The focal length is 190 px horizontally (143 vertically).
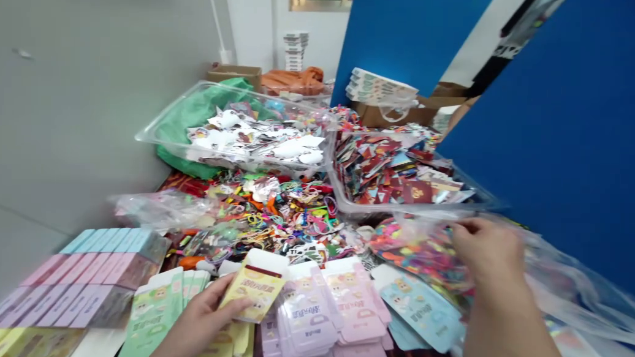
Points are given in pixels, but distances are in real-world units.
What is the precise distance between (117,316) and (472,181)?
0.80 m

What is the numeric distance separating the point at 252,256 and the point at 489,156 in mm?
829

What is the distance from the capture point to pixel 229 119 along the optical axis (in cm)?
57.6

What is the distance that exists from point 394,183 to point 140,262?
0.59 m

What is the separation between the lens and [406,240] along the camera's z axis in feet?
1.18

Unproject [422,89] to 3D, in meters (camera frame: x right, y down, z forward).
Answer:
(0.543, -0.620, 1.206)

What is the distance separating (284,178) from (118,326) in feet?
1.65

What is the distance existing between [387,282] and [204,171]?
597 millimetres

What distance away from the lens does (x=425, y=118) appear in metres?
1.14

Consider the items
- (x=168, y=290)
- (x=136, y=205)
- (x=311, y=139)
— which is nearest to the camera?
(x=168, y=290)

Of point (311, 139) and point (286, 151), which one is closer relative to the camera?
point (286, 151)

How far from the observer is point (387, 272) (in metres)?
0.37

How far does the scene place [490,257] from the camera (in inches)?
10.43

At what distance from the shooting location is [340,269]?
360 millimetres

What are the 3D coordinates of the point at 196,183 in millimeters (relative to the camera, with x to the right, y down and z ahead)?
(-400, 22, 581)

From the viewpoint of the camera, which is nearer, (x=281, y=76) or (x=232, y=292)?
(x=232, y=292)

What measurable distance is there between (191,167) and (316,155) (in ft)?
1.31

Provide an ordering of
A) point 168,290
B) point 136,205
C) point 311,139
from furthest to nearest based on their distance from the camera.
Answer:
point 311,139
point 136,205
point 168,290

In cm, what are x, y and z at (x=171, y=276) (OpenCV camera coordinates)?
(-27.0, 24.0, 29.5)

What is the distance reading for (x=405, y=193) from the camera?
0.50m

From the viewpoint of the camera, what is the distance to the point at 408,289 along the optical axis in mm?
343

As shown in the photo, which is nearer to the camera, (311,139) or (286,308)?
(286,308)

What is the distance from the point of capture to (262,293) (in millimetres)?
238
